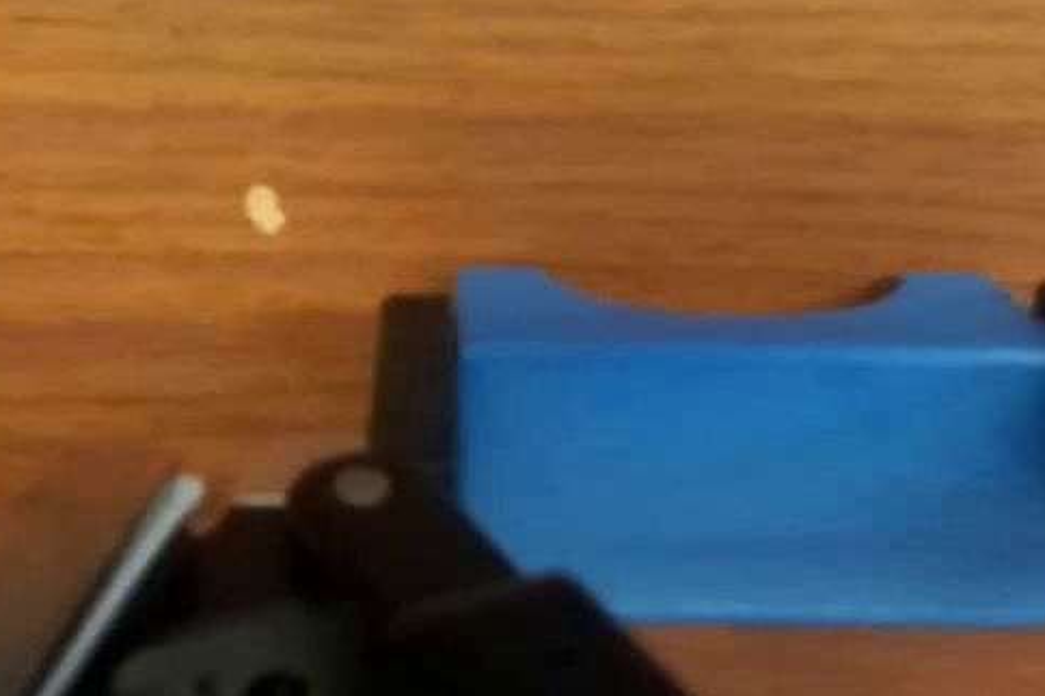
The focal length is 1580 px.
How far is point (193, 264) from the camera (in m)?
0.181
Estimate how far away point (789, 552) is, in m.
0.157
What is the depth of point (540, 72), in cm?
17.7
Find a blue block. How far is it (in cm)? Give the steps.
Pixel: (765, 485)
Edge pixels: (760, 625), (765, 316)
Apparent span = sqrt((765 - 760)^2 + (625 - 316)^2) = 309 px
Actual span: about 3.1 cm
Depth = focal length * actual span / apparent span = 1580 * 3.1 / 309 = 15.9 cm
